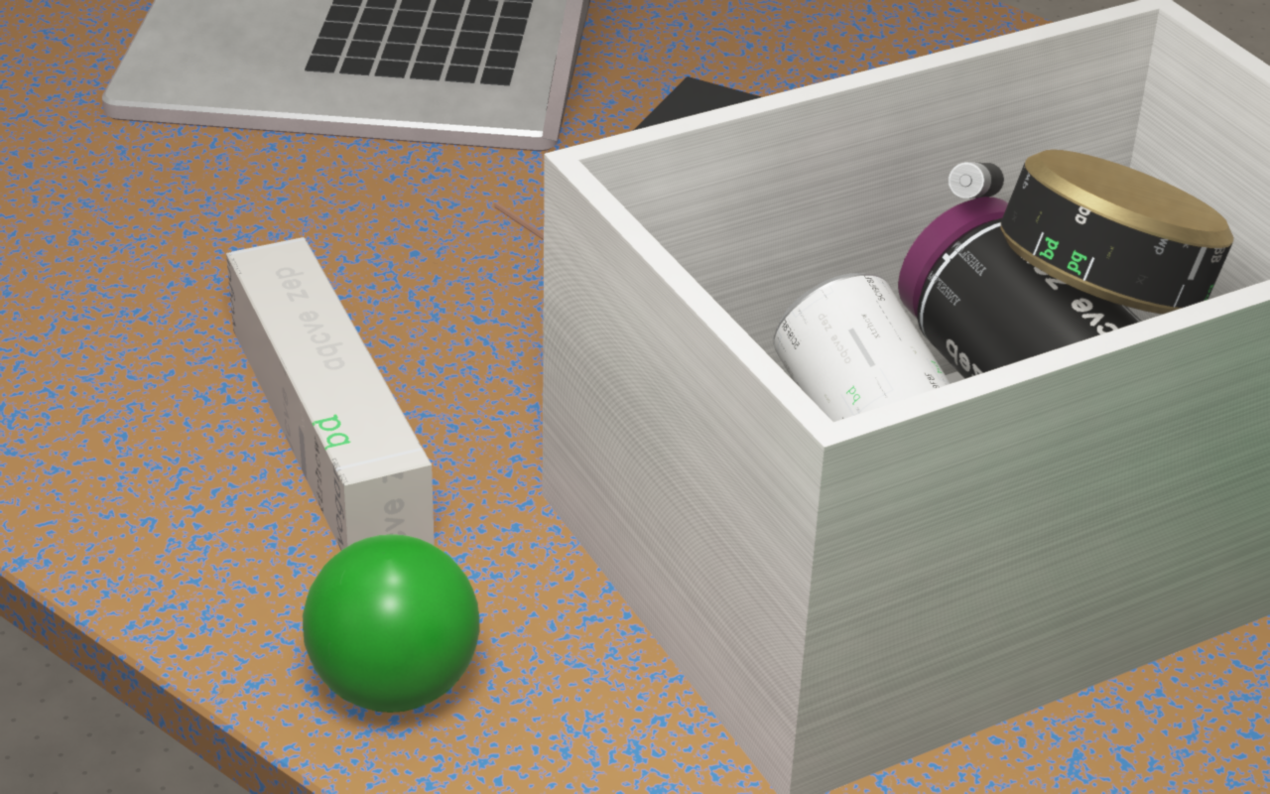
Operator: The spot at (169, 619) to the box seen at (328, 396), how far?
Robot: Approx. 0.115 meters
Operator: From where this photo was taken, how far away is the spot at (584, 130)?
Robot: Approx. 1.234 meters
Operator: What's the z-distance of the spot at (951, 663) from the camera?
Robot: Approx. 0.857 meters
Operator: What depth does the camera see the box seen at (328, 396) at?
Robot: Approx. 0.972 meters
Operator: How far are the can seen at (1115, 231) and the battery seen at (975, 180) from each other?
Robot: Approx. 0.077 meters
Operator: At what distance from the camera does the ball seen at (391, 623) appear?
Robot: Approx. 0.848 meters
Operator: Need depth of the can seen at (1115, 231) from the camera.
Robot: Approx. 0.863 meters
